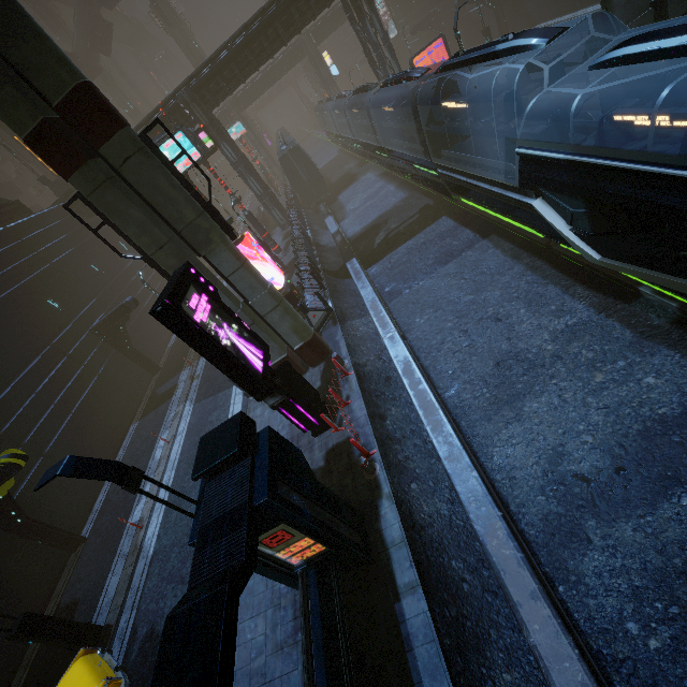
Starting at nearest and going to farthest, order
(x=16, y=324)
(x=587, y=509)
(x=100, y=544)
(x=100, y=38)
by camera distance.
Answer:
(x=587, y=509)
(x=100, y=544)
(x=16, y=324)
(x=100, y=38)

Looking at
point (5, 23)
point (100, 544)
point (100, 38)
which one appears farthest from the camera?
point (100, 38)

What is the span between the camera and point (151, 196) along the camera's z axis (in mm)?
9414

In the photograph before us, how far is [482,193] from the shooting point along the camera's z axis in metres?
12.3

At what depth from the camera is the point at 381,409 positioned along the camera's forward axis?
10.8 meters

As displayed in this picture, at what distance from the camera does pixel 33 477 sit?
15008 millimetres

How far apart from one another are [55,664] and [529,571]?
14.5 m

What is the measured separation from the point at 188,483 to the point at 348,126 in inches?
1394

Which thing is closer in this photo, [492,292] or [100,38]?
[492,292]

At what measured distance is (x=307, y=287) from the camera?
57.4 ft

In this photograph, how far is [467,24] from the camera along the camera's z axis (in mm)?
36844

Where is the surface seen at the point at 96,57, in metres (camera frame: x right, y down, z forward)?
(-35.86, -41.46, 49.78)

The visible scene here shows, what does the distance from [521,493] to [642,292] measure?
20.3ft

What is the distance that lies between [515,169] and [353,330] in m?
8.11

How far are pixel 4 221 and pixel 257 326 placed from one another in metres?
22.4

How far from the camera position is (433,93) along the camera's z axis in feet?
44.6

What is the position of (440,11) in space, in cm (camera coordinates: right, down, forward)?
(1112, -3802, 3931)

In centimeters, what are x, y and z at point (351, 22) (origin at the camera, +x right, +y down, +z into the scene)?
(61, -2439, 2606)

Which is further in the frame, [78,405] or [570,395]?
[78,405]

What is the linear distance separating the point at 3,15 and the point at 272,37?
21.8 m

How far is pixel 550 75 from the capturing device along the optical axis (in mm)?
8875

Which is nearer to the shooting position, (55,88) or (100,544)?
(55,88)

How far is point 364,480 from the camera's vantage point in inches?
347
